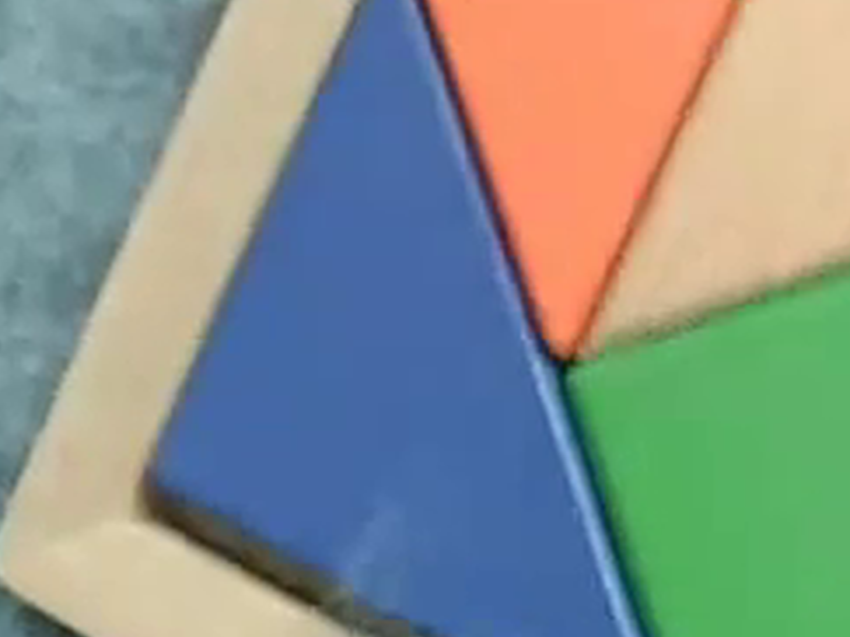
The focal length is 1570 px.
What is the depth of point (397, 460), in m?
0.121
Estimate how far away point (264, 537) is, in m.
0.123
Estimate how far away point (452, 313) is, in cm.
12.0
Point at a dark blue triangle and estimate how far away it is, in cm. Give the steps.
Position in the image: (369, 414)
Opposite edges: (165, 489), (542, 351)
Apparent span = √((542 − 165)² + (489 − 351)²) = 401 px
True span ≈ 3.2 cm
Distance = focal length × true span / apparent span = 1570 × 3.2 / 401 = 12.5 cm
